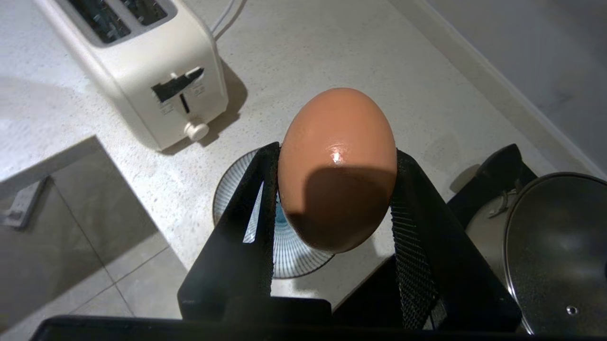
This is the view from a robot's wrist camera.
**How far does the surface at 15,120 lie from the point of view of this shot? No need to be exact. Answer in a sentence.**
The surface at 15,120 appears at a camera distance of 407 mm.

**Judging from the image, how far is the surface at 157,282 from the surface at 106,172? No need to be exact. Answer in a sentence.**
Measured point to point, the surface at 157,282 and the surface at 106,172 are 485 mm apart.

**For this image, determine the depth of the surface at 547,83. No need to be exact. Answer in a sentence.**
The distance between the camera and the surface at 547,83 comes out to 466 mm.

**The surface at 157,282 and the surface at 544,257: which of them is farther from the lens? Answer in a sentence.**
Out of the surface at 157,282 and the surface at 544,257, the one further from the camera is the surface at 157,282.

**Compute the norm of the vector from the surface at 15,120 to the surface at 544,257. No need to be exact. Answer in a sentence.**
The 3D distance between the surface at 15,120 and the surface at 544,257 comes to 676 mm.

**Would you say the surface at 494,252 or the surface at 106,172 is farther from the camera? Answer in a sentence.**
As for the surface at 494,252 and the surface at 106,172, the farther away is the surface at 106,172.

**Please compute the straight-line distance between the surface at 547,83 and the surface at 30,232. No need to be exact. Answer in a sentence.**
The surface at 547,83 and the surface at 30,232 are 1548 mm apart.

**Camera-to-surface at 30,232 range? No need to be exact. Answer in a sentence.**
The surface at 30,232 has a depth from the camera of 1100 mm.

